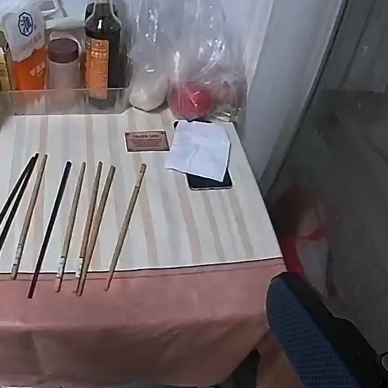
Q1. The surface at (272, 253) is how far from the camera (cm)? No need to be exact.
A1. Looks like 64 cm.

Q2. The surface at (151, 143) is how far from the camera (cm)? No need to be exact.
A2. Looks like 73 cm.

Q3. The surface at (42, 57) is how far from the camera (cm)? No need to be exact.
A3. Looks like 70 cm.

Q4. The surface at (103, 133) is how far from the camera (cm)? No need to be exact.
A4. Looks like 73 cm.

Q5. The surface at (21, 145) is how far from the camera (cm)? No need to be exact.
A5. Looks like 67 cm.

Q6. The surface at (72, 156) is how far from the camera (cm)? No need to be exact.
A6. Looks like 68 cm.

